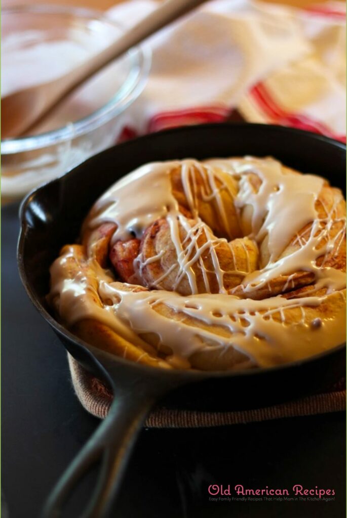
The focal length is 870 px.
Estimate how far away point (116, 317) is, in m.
0.579
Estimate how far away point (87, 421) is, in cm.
60.0
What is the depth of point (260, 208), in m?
0.637
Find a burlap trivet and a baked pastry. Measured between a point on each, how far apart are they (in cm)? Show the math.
Burlap trivet: at (198, 418), depth ≈ 58.3 cm
Baked pastry: at (209, 266), depth ≈ 59.9 cm
Gap in the image plane ≈ 10.2 cm
Depth gap = 59.9 − 58.3 = 1.6 cm
Distance = √(gap in the image plane² + depth gap²) = √(10.2² + 1.6²) = 10.3 cm
